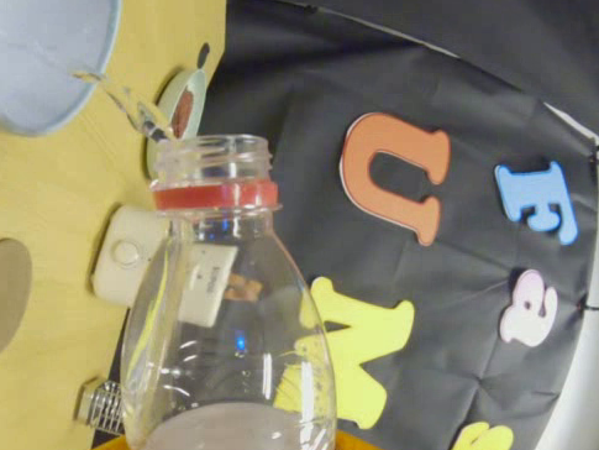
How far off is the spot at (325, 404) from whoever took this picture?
0.098 m

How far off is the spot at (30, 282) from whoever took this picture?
0.305 m

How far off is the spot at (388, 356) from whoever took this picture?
0.893 m

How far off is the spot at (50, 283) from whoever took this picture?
0.358 m

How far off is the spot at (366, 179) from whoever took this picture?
0.916 m

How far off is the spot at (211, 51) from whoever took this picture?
0.657 m

